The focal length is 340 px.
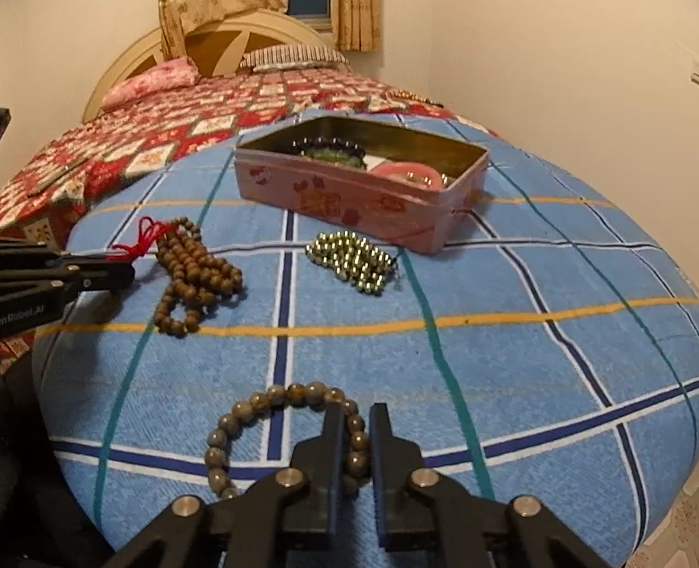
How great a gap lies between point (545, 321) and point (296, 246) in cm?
16.9

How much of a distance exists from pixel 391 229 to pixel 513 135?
5.508 ft

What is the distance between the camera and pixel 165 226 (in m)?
0.207

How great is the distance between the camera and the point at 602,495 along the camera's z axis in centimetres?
8.5

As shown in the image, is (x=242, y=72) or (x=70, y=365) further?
(x=242, y=72)

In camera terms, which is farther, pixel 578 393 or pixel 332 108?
pixel 332 108

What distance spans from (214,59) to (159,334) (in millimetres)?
2367

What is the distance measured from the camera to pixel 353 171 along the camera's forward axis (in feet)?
0.722

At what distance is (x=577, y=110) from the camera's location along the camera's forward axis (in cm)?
102.9

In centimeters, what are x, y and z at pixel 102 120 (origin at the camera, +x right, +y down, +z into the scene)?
(-117.6, -84.5, 114.6)

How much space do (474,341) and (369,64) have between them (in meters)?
2.533

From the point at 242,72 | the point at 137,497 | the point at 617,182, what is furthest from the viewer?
the point at 242,72

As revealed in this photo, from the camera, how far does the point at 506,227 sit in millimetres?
256

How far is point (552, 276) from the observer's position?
8.04 inches

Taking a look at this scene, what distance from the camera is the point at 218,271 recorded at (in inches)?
7.57

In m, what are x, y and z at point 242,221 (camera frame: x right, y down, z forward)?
(-0.086, -0.052, 0.258)

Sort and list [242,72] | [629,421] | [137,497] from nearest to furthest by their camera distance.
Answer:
[137,497] < [629,421] < [242,72]

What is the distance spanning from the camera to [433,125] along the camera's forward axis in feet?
1.501

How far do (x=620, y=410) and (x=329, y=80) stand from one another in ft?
4.195

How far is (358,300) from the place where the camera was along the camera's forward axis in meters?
0.188

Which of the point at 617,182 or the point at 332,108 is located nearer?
the point at 332,108

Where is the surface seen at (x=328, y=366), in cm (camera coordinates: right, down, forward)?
(-1.0, 3.8, 15.0)

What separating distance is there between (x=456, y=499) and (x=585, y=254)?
25.0cm
